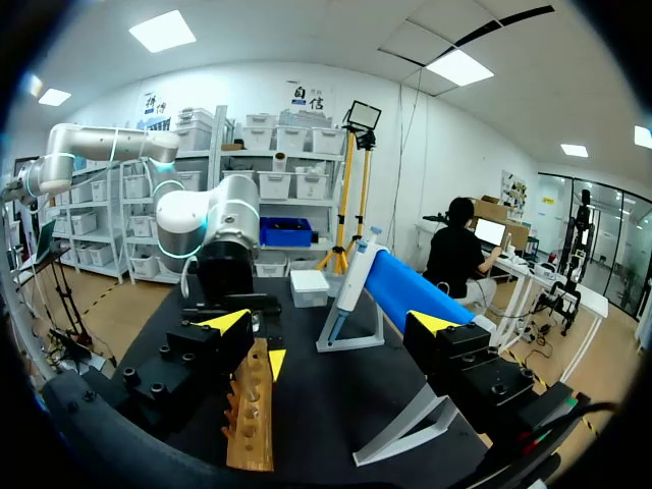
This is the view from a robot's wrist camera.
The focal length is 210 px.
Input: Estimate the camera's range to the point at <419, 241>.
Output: Around 9.3 ft.
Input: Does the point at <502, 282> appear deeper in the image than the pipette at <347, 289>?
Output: Yes.
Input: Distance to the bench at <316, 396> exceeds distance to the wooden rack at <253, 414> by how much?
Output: Around 0.4 ft.
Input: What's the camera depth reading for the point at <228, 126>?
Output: Around 6.0 ft.
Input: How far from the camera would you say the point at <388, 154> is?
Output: Around 8.1 ft.
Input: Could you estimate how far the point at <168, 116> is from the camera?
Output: Around 5.7 ft.
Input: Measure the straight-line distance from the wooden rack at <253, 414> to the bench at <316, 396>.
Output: Around 0.5 ft.
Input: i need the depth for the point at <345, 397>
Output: Around 1.0 ft.
